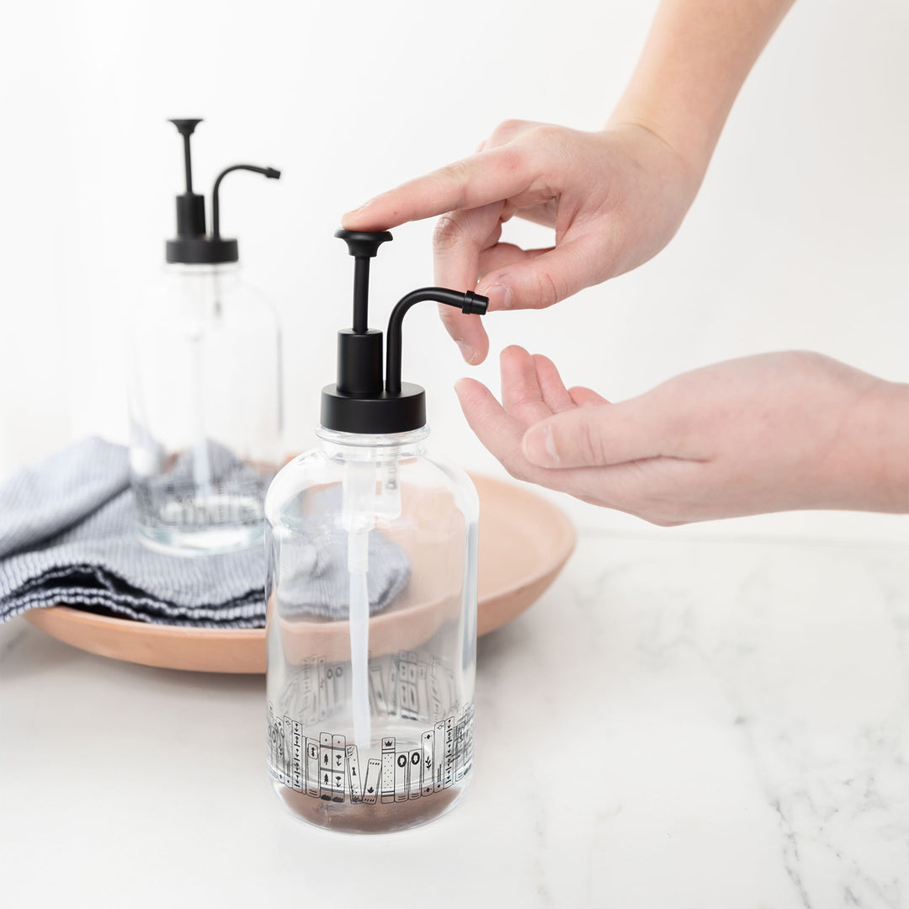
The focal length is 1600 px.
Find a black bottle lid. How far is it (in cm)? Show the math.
Location: (364, 353)
Opposite edges: (366, 433), (390, 234)
Apparent span = √((390 - 366)² + (433 - 234)²) = 200 px
Physical span ≈ 6.8 cm
Depth = focal length × physical span / apparent span = 1600 × 6.8 / 200 = 54.4 cm
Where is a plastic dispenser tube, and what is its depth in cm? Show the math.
Location: (360, 589)
Opposite edges: (357, 461), (363, 747)
Apparent span = √((363 - 357)² + (747 - 461)²) = 286 px
Physical span ≈ 10.4 cm
Depth = focal length × physical span / apparent span = 1600 × 10.4 / 286 = 58.2 cm
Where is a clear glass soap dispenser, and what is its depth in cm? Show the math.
Location: (370, 594)
Opposite edges: (365, 831), (379, 236)
Apparent span = √((379 - 365)² + (831 - 236)²) = 595 px
Physical span ≈ 22.0 cm
Depth = focal length × physical span / apparent span = 1600 × 22.0 / 595 = 59.2 cm
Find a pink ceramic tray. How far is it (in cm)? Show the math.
Location: (503, 594)
Opposite edges: (35, 626), (571, 540)
Apparent span = √((571 - 35)² + (626 - 540)²) = 543 px
Physical span ≈ 22.9 cm
Depth = focal length × physical span / apparent span = 1600 × 22.9 / 543 = 67.5 cm
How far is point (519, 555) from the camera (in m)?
0.782
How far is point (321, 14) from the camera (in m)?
0.844
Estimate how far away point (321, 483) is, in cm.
58.6
